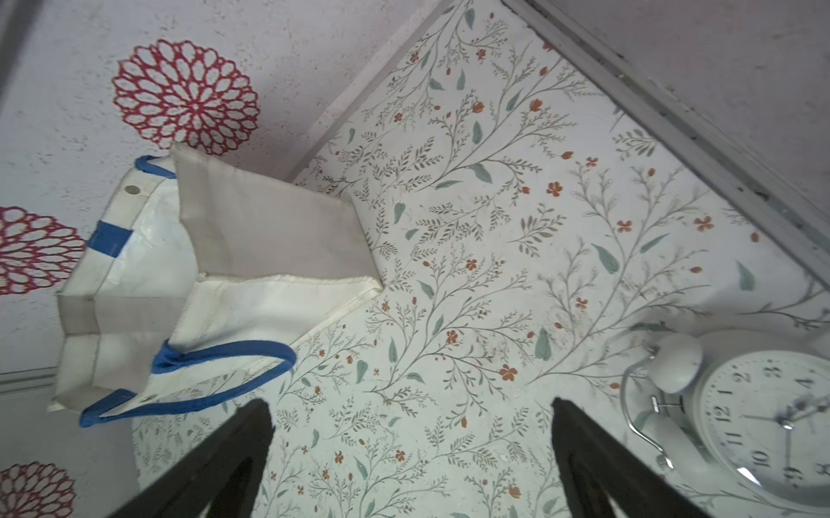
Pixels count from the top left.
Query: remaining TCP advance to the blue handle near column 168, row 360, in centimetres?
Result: 11.4 cm
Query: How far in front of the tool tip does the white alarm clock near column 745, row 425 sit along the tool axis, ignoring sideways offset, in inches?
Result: 3.6 in
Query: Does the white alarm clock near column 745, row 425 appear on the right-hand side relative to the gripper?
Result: Yep
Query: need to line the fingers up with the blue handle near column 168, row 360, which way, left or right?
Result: Left
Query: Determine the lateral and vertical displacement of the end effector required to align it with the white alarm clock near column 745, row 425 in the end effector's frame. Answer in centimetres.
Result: 26.6 cm to the right / 13.1 cm down
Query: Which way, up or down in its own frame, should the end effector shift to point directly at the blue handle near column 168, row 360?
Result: Down
